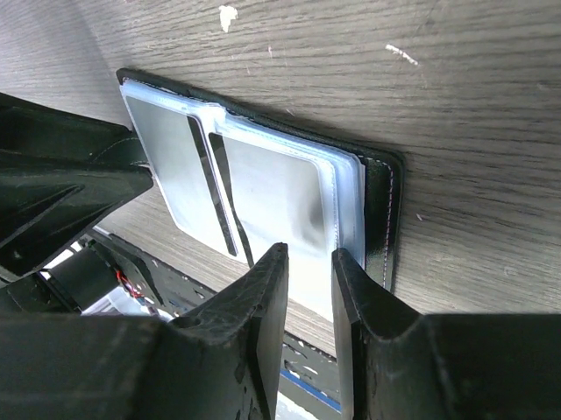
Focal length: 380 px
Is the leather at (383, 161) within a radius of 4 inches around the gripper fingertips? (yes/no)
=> yes
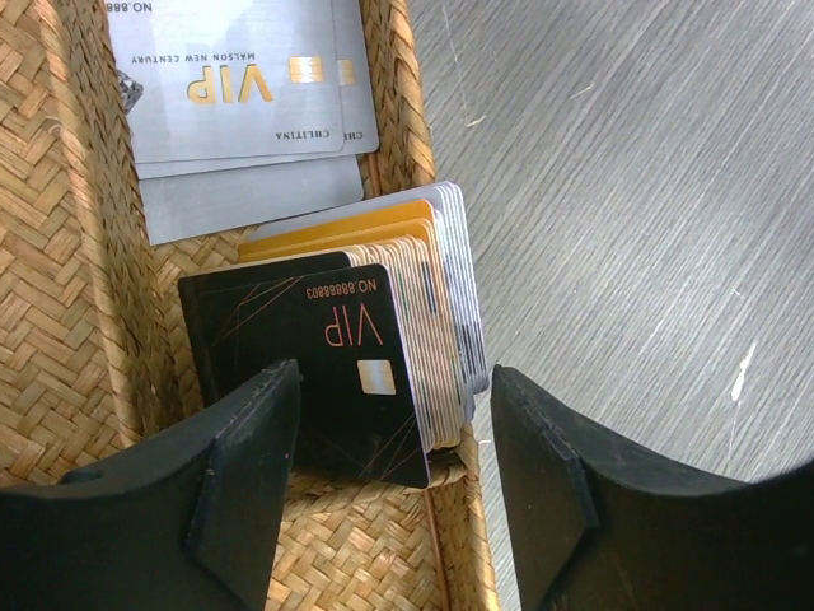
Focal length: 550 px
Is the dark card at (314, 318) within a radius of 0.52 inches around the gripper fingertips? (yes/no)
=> no
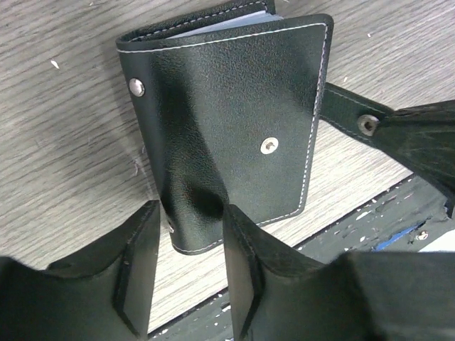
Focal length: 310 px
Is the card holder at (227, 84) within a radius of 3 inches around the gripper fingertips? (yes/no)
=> yes
